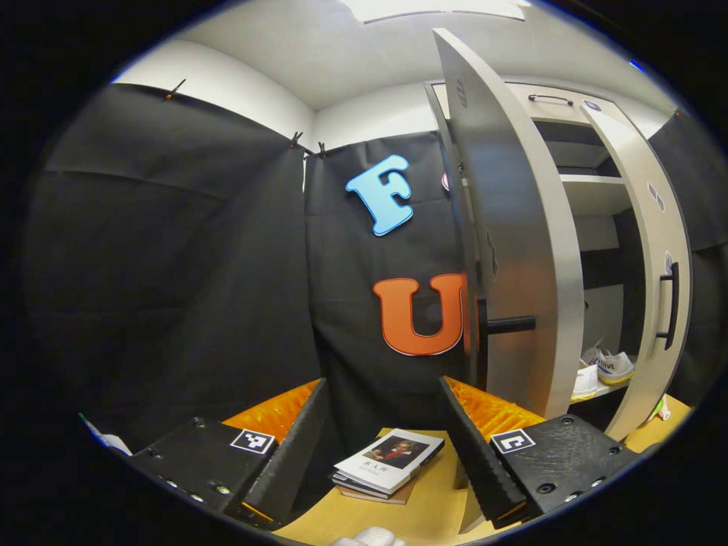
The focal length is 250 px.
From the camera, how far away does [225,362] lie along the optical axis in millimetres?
556

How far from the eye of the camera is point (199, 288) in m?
0.542

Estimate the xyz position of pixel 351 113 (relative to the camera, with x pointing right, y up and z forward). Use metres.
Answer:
(-0.121, 1.223, 1.305)

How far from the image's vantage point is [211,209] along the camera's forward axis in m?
0.576

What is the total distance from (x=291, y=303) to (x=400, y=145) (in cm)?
79.9

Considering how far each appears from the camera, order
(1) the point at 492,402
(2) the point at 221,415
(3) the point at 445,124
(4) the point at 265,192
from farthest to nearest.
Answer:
(4) the point at 265,192
(2) the point at 221,415
(3) the point at 445,124
(1) the point at 492,402

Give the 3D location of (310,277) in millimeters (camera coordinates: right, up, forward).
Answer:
(-200, -20, 887)

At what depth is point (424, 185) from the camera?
2.657ft

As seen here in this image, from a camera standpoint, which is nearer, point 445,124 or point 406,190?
point 445,124

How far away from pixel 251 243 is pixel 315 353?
1.567 ft

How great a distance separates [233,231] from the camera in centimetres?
63.8

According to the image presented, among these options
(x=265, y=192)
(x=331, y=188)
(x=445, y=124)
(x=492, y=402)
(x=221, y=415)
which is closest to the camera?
(x=492, y=402)

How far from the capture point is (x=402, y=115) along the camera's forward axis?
117.8cm

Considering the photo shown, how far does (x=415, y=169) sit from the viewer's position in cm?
82.1

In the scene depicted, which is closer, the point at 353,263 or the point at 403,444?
the point at 403,444

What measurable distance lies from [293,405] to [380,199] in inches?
33.41

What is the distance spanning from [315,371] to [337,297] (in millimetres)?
318

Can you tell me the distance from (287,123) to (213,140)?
0.915m

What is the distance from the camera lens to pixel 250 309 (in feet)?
2.153

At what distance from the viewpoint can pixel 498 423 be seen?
0.074 metres

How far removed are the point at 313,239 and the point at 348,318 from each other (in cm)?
36.0

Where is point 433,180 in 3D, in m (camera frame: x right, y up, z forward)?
(0.245, 0.385, 0.799)

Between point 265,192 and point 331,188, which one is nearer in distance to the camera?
point 265,192
